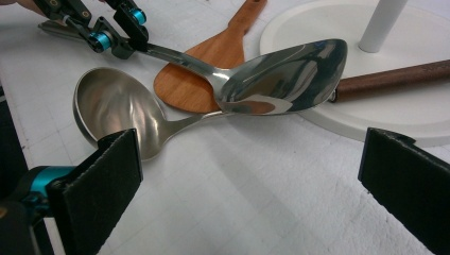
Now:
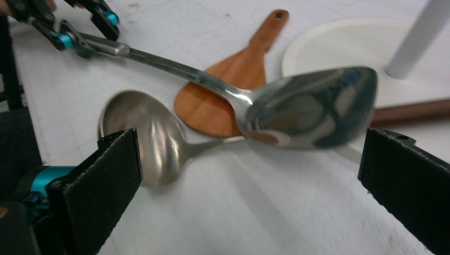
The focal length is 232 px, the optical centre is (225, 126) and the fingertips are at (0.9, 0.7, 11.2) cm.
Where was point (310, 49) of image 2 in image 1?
[287, 29]
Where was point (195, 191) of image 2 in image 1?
[176, 166]
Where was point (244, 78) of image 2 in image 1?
[223, 58]
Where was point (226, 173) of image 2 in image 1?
[206, 147]
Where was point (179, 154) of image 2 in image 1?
[159, 132]
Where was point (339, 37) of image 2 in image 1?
[314, 17]
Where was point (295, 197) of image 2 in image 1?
[273, 165]
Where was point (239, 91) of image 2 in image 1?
[218, 70]
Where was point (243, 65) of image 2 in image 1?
[222, 46]
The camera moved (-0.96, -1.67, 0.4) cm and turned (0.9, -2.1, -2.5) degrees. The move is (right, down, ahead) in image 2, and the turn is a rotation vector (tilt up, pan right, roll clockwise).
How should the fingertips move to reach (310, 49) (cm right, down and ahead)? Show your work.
In image 1: (287, 29)
Lens distortion: small
Corrected for the turn = (287, 29) rotated by (-0.9, 2.1, 2.5) degrees = (300, 35)
Shift in y = 35 − 49 = -14 px
Pixels from centre = 35 − 126 = -91 px
Depth = (focal length × move down − pixels from centre × move ahead) / shift = (232 × (-1.67) − (-91) × 0.4) / (-14) = (-387.44 − (-36.4)) / (-14) = -351.04 / (-14) = 25.1 cm
Right of the camera ≈ 9.3 cm
Down from the camera ≈ -8.5 cm
Offset = (right, down, depth) − fingertips = (9.3, -8.5, 25.1) − (0.9, 0.7, 11.2) = (8.4, -9.2, 13.9) cm
Between the fingers? no
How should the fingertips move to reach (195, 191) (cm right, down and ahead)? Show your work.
In image 1: (176, 166)
Lens distortion: small
Corrected for the turn = (176, 166) rotated by (-0.9, 2.1, 2.5) degrees = (183, 167)
Shift in y = 167 − 191 = -24 px
Pixels from centre = 167 − 126 = 41 px
Depth = (focal length × move down − pixels from centre × move ahead) / shift = (232 × (-1.67) − 41 × 0.4) / (-24) = (-387.44 − 16.4) / (-24) = -403.84 / (-24) = 16.8 cm
Right of the camera = (x − centre x) × depth / focal length = (195 − 225) × 16.8 / 232 = -2.2 cm
Down from the camera = (y − centre y) × depth / focal length = (191 − 126) × 16.8 / 232 = 4.7 cm
Offset = (right, down, depth) − fingertips = (-2.2, 4.7, 16.8) − (0.9, 0.7, 11.2) = (-3.1, 4.0, 5.6) cm
Between the fingers? no
